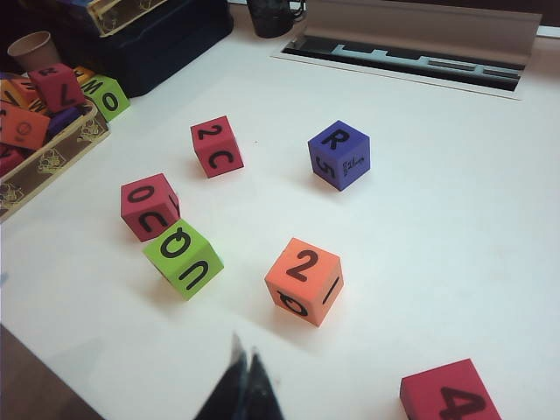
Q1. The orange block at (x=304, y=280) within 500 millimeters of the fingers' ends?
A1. Yep

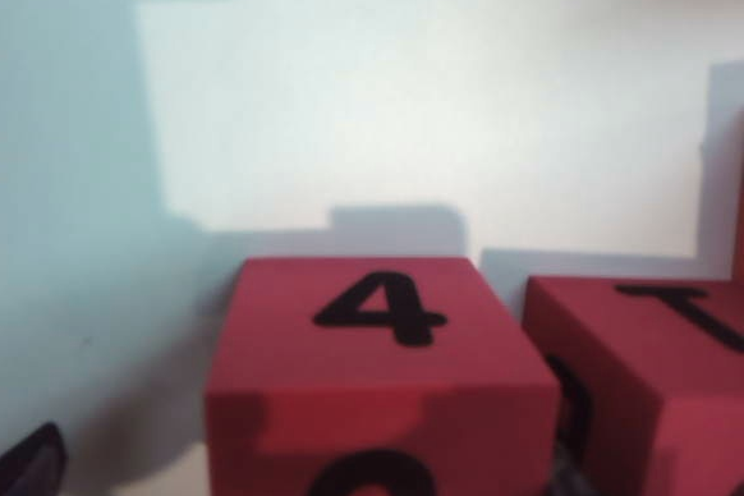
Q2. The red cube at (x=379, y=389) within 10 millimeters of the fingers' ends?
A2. Nope

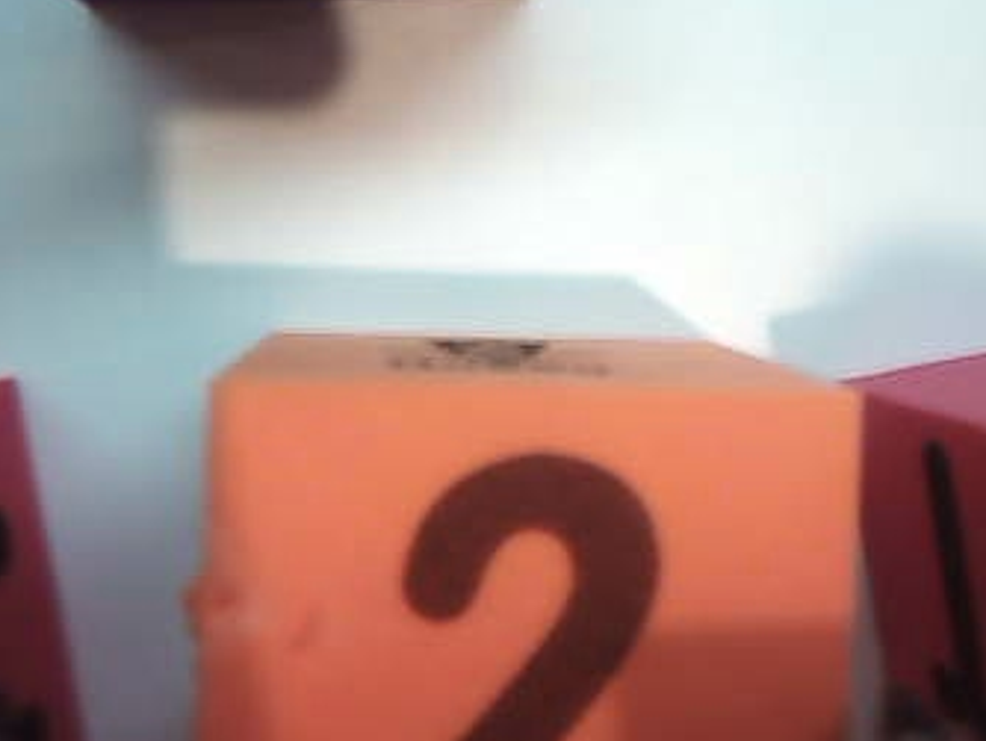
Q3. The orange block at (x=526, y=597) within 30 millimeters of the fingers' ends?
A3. Yep

